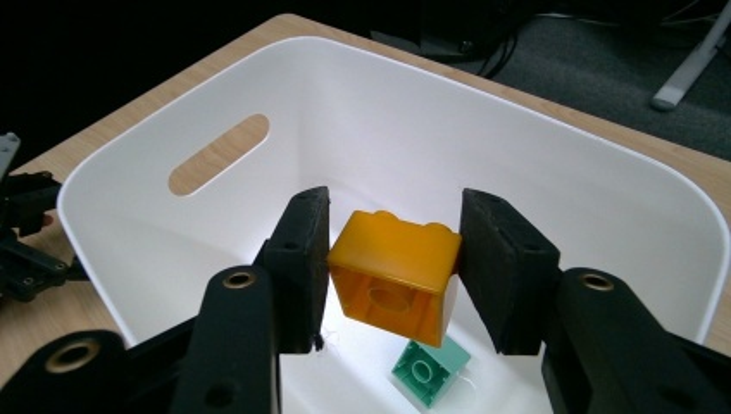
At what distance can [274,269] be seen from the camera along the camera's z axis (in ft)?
0.248

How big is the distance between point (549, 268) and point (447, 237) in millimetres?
31

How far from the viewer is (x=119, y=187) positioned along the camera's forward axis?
217 mm

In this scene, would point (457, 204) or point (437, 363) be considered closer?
point (437, 363)

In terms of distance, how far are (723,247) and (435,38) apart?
1.478 metres

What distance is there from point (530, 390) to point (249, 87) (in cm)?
26.7

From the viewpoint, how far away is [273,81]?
26.1 centimetres

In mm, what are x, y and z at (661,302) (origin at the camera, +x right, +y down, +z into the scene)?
(122, 39, 152)

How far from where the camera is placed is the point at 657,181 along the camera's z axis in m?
0.150

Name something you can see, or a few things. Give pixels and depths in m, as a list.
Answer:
- small green brick (428,368): 0.238 m
- translucent orange plastic building brick (397,273): 0.095 m

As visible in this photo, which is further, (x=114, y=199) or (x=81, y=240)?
(x=114, y=199)

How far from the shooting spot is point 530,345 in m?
0.080

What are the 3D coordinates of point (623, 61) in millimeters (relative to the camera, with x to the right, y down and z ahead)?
(1027, -580, 1468)

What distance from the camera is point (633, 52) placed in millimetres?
1493

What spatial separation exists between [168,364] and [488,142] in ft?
0.603

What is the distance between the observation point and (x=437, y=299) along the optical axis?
0.092m

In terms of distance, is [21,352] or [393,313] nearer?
[393,313]

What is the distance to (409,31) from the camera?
132.3 centimetres
